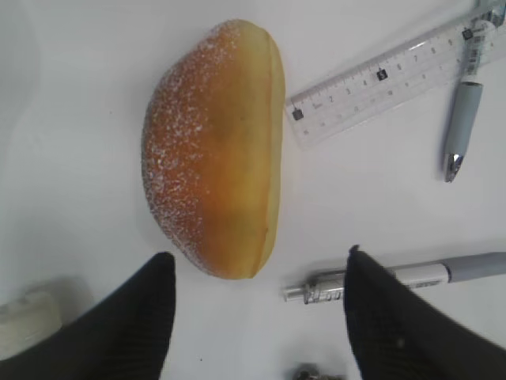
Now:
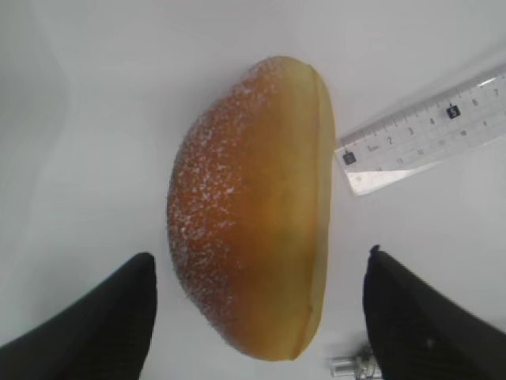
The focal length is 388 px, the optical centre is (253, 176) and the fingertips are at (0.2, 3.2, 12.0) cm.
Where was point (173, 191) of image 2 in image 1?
[149, 129]
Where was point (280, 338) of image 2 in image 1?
[241, 256]
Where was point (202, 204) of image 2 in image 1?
[175, 140]
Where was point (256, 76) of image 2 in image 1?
[218, 34]
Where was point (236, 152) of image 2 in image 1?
[203, 97]
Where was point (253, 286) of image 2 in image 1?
[219, 208]
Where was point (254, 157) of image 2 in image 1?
[218, 102]
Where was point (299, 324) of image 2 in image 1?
[257, 243]
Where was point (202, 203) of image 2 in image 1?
[175, 139]
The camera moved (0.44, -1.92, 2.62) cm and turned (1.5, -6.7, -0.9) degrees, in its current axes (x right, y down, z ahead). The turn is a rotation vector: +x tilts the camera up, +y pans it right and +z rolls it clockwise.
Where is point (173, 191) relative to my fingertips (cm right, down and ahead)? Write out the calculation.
Same point in image 1: (149, 129)
Lens distortion: small
With the camera's turn undone = (149, 129) rotated by (-1.5, 6.7, 0.9) degrees = (197, 139)
Disparity in y = 139 - 191 = -52 px
Pixels from centre = 139 - 176 = -37 px
Depth = (focal length * move down - pixels from centre * move ahead) / disparity = (388 * (-1.92) - (-37) * 2.62) / (-52) = (-744.96 - (-96.94)) / (-52) = -648.02 / (-52) = 12.5 cm
Right of the camera = (x - centre x) * depth / focal length = (173 - 253) * 12.5 / 388 = -2.6 cm
Down from the camera = (y - centre y) * depth / focal length = (191 - 176) * 12.5 / 388 = 0.5 cm
Offset = (right, down, depth) - fingertips = (-2.6, 0.5, 12.5) - (0.2, 3.2, 12.0) = (-2.8, -2.7, 0.5) cm
If I closed now, would that point be between the fingertips? no
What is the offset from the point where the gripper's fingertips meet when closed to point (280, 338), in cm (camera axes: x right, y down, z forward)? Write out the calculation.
Same point in image 1: (241, 256)
Lens distortion: small
With the camera's turn undone = (241, 256) rotated by (-1.5, 6.7, 0.9) degrees = (285, 267)
Disparity in y = 267 - 338 = -71 px
Pixels from centre = 267 - 176 = 91 px
Depth = (focal length * move down - pixels from centre * move ahead) / disparity = (388 * (-1.92) - 91 * 2.62) / (-71) = (-744.96 - 238.42) / (-71) = -983.38 / (-71) = 13.9 cm
Right of the camera = (x - centre x) * depth / focal length = (280 - 253) * 13.9 / 388 = 1.0 cm
Down from the camera = (y - centre y) * depth / focal length = (338 - 176) * 13.9 / 388 = 5.8 cm
Offset = (right, down, depth) - fingertips = (1.0, 5.8, 13.9) - (0.2, 3.2, 12.0) = (0.8, 2.6, 1.9) cm
If I closed now, would that point be between the fingertips? no
